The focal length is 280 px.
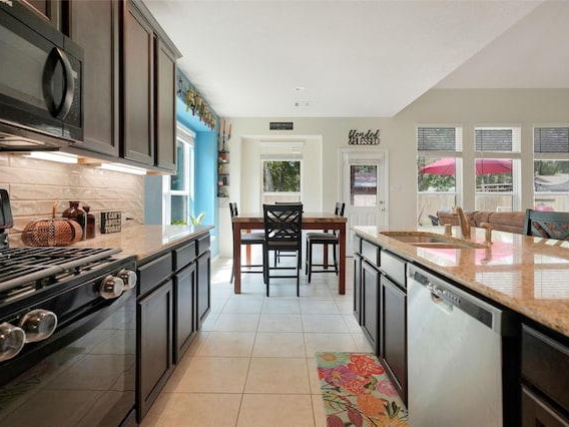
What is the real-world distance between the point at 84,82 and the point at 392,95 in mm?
4154

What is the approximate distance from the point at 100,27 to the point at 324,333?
251cm

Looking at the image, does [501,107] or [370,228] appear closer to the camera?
[370,228]

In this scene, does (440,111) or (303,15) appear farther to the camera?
(440,111)

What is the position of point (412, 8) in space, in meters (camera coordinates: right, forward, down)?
(1.07, 2.34, -1.71)

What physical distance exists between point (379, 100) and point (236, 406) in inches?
179

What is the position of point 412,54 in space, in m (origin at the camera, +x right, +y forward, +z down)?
(1.40, 3.07, -1.74)

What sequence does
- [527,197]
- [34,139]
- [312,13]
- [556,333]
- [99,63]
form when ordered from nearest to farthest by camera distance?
[556,333] → [34,139] → [99,63] → [312,13] → [527,197]

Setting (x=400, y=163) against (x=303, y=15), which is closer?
(x=303, y=15)

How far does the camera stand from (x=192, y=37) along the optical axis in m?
2.76

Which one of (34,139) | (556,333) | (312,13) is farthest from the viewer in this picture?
(312,13)

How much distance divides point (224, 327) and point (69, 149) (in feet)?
5.91

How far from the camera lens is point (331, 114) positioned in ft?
17.5

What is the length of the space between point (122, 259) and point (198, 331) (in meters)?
1.33

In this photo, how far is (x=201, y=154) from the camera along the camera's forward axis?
16.8 feet

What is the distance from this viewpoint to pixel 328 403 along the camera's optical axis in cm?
154

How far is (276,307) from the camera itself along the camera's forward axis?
2.91 meters

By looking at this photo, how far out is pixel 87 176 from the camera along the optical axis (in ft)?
5.99

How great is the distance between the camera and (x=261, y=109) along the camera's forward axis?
5072mm

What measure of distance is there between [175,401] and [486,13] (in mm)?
3704

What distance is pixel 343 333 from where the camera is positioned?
7.68ft

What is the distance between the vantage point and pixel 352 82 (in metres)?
3.85

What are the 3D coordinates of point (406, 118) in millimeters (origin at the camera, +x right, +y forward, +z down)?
(2397, 5518, -1863)
